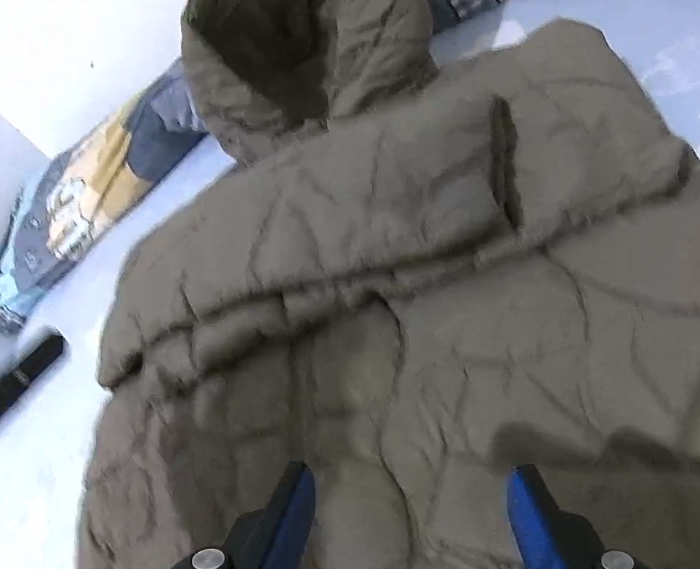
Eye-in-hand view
Q: What's the spatial distance between pixel 118,100 and pixel 149,282? I need it in meters. A rough figure will do.
A: 1.05 m
Q: For this image, determine the depth of pixel 354,382. I need it in meters. A rough figure will do.
A: 0.23 m
Q: What's the distance to pixel 118,100 from the camera position? I need it in meters. A rough figure will do.
A: 1.08 m
Q: Guess how far pixel 379,412 is from the lens. I need it in meters. A rough figure will do.
A: 0.21 m
